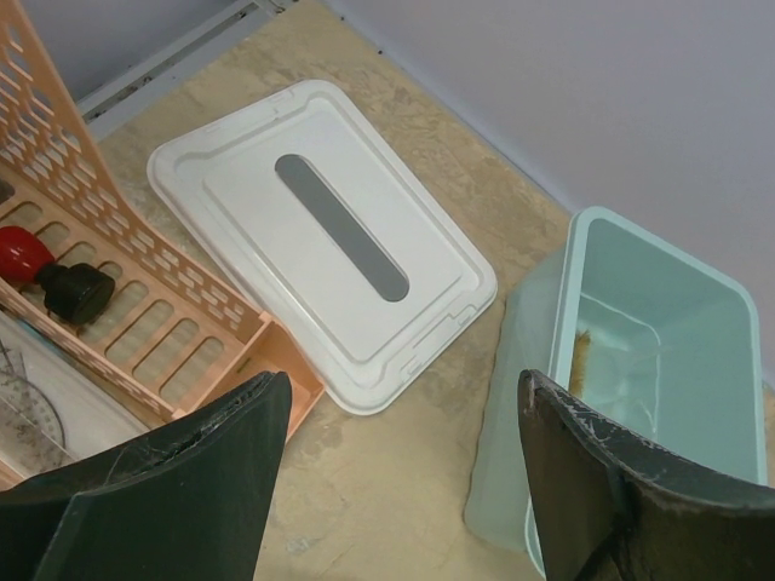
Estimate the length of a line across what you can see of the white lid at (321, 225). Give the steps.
Real size ≈ 28.8 cm
Edges: (227, 116), (434, 356)
Size in pixels = √((434 − 227)² + (356 − 116)²) = 317 px
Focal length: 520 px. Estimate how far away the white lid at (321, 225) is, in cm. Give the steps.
Depth = focal length × real size / size in pixels = 520 × 28.8 / 317 = 47.2 cm
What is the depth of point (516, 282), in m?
0.56
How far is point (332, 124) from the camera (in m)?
0.51
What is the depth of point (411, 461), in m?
0.45
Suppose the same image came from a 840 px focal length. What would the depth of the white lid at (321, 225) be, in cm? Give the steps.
Depth = focal length × real size / size in pixels = 840 × 28.8 / 317 = 76.3 cm
